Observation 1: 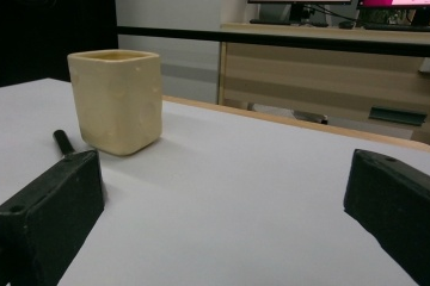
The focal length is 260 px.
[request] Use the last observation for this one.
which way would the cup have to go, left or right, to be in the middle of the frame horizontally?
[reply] right
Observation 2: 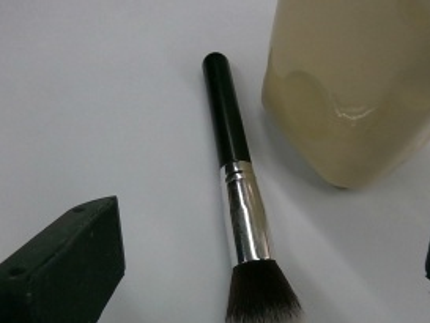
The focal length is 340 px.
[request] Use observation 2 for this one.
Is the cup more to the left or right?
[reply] right
